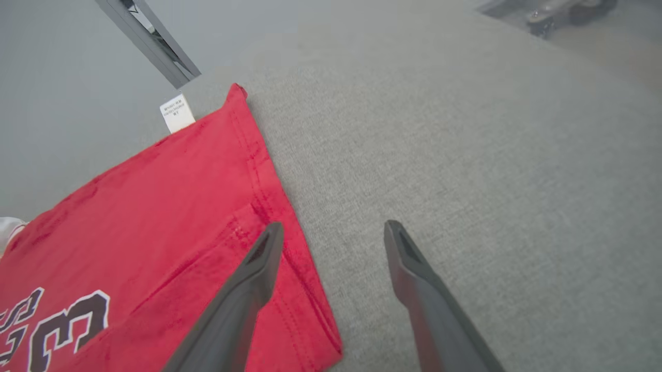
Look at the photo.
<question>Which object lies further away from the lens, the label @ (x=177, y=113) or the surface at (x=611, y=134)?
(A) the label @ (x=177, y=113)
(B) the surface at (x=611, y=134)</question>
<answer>(A)</answer>
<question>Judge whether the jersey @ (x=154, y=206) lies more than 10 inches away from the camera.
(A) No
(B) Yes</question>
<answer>(A)</answer>
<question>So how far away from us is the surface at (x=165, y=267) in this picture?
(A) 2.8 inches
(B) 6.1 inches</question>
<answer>(B)</answer>
